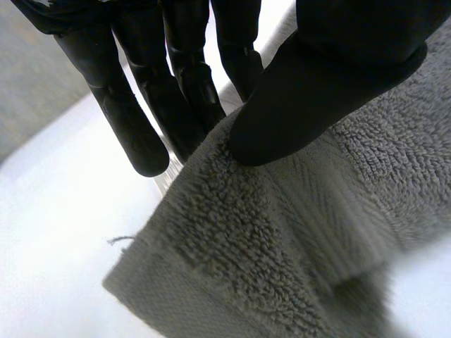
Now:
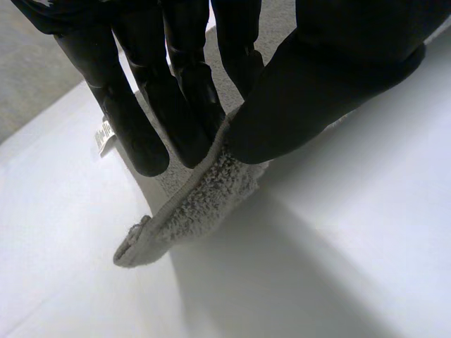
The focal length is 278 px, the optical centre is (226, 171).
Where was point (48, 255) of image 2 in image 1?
[54, 302]
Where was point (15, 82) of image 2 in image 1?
[23, 94]
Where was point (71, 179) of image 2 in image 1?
[80, 208]
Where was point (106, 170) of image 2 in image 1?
[118, 200]
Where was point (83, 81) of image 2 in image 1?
hidden
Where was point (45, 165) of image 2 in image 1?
[53, 187]
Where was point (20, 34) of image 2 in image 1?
[28, 43]
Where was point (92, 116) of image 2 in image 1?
[102, 133]
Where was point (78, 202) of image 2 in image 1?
[88, 238]
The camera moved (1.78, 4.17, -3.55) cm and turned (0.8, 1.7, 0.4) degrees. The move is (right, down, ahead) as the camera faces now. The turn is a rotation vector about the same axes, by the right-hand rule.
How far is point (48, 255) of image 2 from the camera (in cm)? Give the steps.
Match in image 1: (54, 302)
Lens distortion: small
Corrected for the turn = (54, 302) rotated by (-0.8, -1.7, -0.4) degrees = (42, 311)
Shift in y = 311 − 255 = 56 px
Pixels from centre = 311 − 171 = 140 px
Depth = (focal length × move down − pixels from centre × move ahead) / shift = (278 × 4.17 − 140 × (-3.55)) / 56 = (1159.26 − (-497)) / 56 = 1656.26 / 56 = 29.6 cm
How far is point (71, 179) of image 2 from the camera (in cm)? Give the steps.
Match in image 1: (80, 208)
Lens distortion: small
Corrected for the turn = (80, 208) rotated by (-0.8, -1.7, -0.4) degrees = (69, 214)
Shift in y = 214 − 179 = 35 px
Pixels from centre = 214 − 171 = 43 px
Depth = (focal length × move down − pixels from centre × move ahead) / shift = (278 × 4.17 − 43 × (-3.55)) / 35 = (1159.26 − (-152.65)) / 35 = 1311.91 / 35 = 37.5 cm
